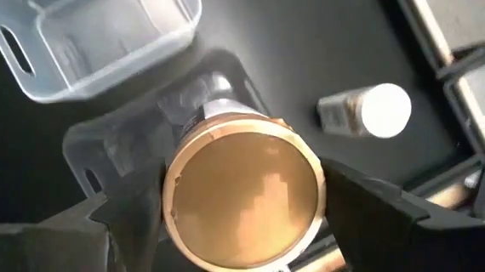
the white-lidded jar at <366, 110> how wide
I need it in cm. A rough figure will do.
5cm

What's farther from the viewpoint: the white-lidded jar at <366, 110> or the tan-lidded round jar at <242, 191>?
The white-lidded jar is further away.

